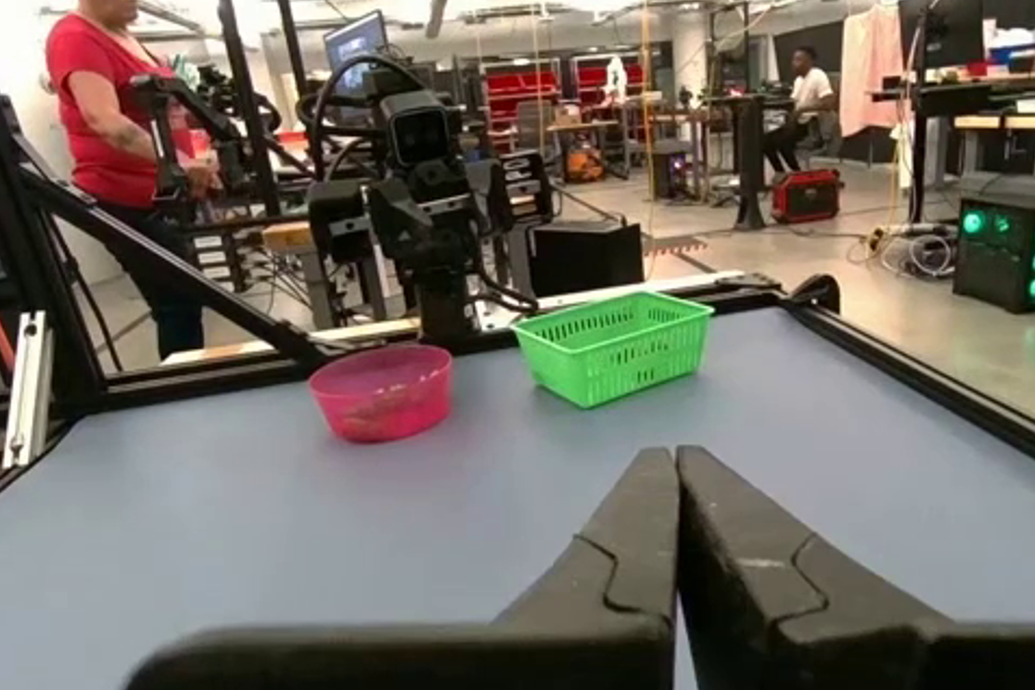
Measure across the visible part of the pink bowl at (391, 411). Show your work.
Actual size ≈ 10.1 cm
Edges: (319, 405), (449, 384)
Size in pixels = √((449 - 319)² + (405 - 384)²) = 132 px
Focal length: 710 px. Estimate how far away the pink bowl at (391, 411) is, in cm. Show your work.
Depth = focal length · actual size / size in pixels = 710 · 10.1 / 132 = 54.3 cm
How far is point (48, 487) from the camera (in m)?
0.543
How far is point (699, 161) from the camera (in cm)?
488.8
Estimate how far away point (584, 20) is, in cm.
439.4
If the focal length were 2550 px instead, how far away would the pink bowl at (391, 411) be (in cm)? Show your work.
Depth = focal length · actual size / size in pixels = 2550 · 10.1 / 132 = 195.1 cm
